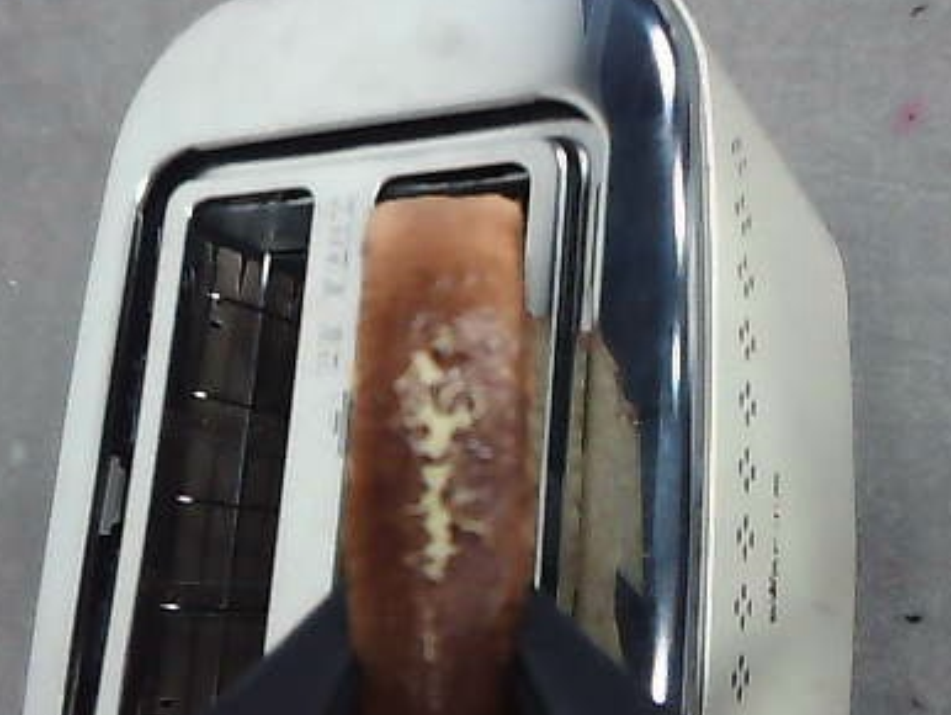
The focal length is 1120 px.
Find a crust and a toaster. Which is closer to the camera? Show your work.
Crust: at (442, 435), depth ≈ 10.0 cm
Toaster: at (365, 38), depth ≈ 25.5 cm
Compare the depths: 10.0 < 25.5
Closer: crust
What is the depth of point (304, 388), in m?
0.25
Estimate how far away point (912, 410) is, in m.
0.35
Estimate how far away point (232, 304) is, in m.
0.29
